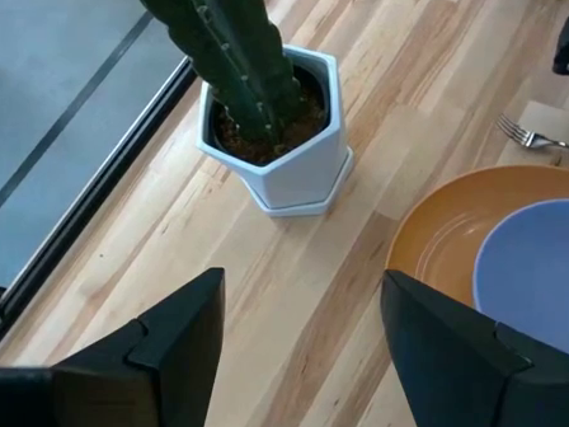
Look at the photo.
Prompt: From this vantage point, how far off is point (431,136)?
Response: About 47.7 cm.

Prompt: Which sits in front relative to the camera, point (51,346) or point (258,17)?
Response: Point (258,17).

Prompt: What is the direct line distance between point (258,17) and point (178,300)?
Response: About 24.1 cm.

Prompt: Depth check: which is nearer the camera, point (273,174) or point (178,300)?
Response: Point (178,300).

